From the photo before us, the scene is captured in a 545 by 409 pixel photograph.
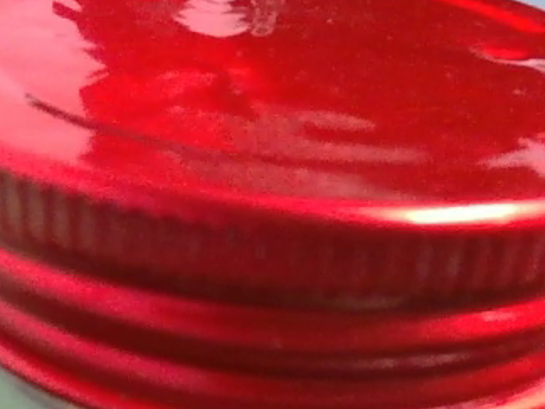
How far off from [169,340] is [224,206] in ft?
0.037

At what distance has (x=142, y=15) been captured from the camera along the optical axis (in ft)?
0.216

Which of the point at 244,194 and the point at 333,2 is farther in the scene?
the point at 333,2

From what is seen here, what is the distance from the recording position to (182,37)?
0.062m

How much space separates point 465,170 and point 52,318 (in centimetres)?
3.0

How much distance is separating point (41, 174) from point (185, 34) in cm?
2.8

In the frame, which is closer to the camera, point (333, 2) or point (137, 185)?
point (137, 185)

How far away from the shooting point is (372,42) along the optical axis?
2.56 inches

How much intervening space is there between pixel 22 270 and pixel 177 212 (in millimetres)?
13

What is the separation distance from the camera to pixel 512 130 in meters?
0.051

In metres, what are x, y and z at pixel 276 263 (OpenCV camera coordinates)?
(0.000, 0.004, 0.040)

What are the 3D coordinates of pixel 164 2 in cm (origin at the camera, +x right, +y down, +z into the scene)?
(-1.2, -2.1, 7.0)

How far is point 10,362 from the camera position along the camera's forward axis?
4.8 centimetres

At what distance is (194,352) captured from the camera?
44 millimetres

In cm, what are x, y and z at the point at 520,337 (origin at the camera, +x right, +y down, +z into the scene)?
(1.7, 0.9, 4.7)

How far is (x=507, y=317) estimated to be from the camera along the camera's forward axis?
4.6 centimetres

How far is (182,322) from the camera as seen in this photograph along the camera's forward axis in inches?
1.68

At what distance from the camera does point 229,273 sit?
0.040 metres

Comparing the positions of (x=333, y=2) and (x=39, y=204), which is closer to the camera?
(x=39, y=204)
